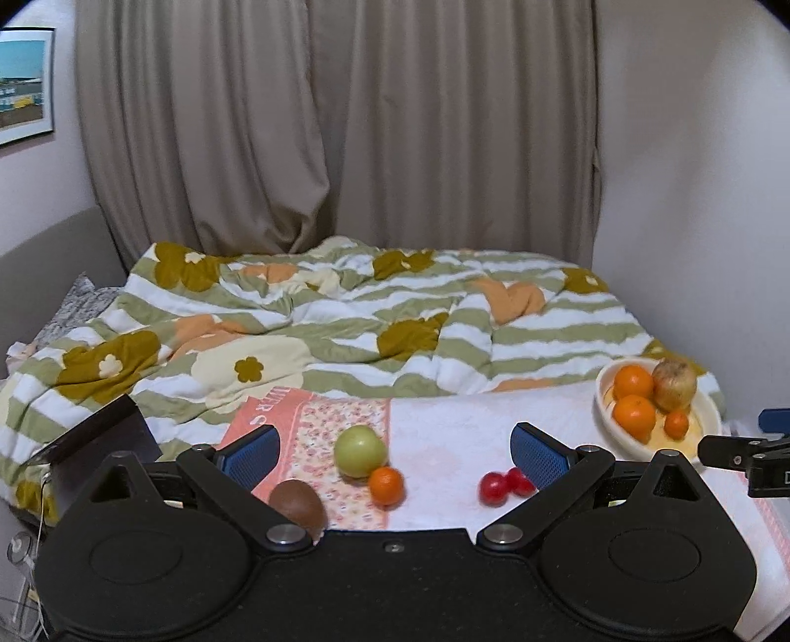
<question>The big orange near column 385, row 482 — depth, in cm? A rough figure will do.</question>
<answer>Approximately 32 cm.</answer>
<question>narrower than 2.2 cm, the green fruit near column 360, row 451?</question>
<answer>no</answer>
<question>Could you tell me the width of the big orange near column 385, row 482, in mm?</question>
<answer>33 mm, roughly.</answer>
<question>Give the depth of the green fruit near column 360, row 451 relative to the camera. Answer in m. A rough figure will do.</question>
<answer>Somewhere near 0.34 m.</answer>
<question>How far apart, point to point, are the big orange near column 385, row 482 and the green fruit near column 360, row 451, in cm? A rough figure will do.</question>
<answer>4 cm</answer>
